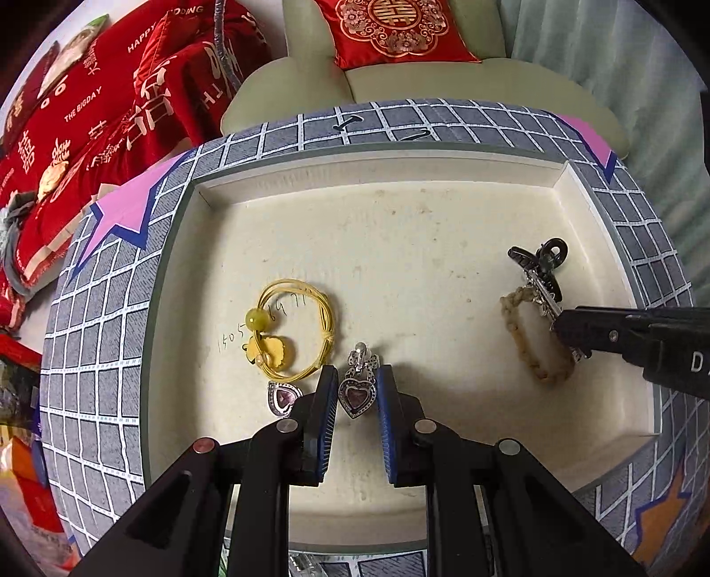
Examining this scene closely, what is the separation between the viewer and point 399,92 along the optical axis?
42.7 cm

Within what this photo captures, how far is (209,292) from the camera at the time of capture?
0.155 metres

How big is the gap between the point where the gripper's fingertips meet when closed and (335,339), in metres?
0.022

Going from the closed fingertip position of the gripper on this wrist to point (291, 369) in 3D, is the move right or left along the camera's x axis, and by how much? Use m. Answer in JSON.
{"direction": "left", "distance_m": 0.034}

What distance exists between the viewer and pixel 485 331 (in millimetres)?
135

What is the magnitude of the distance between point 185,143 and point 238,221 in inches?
23.56

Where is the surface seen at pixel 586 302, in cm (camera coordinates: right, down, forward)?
(15.4, -0.1, 13.7)

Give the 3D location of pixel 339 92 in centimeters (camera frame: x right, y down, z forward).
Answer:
(-3.5, -39.6, 40.2)

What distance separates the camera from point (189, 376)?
5.26 inches

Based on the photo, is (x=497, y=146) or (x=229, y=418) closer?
(x=229, y=418)

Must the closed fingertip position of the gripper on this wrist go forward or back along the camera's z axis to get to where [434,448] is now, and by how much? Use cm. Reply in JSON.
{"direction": "back", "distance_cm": 6.2}

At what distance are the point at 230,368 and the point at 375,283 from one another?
0.094 m

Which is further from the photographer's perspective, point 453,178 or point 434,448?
point 453,178

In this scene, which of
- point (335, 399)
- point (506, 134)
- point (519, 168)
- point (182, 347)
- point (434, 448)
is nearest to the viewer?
point (434, 448)

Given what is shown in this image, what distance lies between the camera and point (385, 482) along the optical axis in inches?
4.39

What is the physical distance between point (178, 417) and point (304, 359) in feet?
0.275

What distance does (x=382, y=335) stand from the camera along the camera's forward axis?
138 millimetres

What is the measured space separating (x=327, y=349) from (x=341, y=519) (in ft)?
0.290

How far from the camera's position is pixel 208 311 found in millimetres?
150

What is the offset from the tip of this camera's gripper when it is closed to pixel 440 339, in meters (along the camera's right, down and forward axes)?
(0.042, -0.016, 0.005)

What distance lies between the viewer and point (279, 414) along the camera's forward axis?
0.122 m

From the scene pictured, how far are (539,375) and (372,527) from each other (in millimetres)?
118

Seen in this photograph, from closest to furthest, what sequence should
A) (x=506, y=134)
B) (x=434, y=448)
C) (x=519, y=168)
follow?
(x=434, y=448) < (x=519, y=168) < (x=506, y=134)

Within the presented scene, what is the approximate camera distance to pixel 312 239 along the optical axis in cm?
16.3

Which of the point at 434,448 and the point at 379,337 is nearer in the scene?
the point at 434,448

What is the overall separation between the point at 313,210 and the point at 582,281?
7.60 inches

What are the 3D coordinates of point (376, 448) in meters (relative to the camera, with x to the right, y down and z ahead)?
(0.009, 0.069, 0.118)
